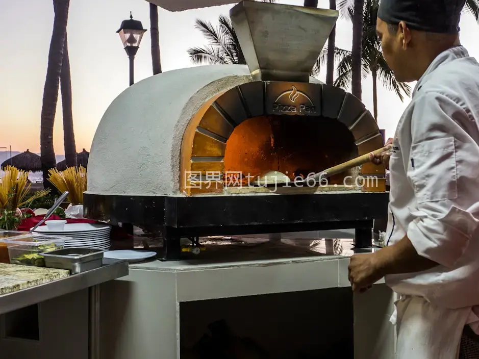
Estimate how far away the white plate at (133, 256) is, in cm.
229.1
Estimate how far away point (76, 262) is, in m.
1.829
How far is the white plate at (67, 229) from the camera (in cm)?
244.5
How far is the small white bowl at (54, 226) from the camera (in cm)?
235.4
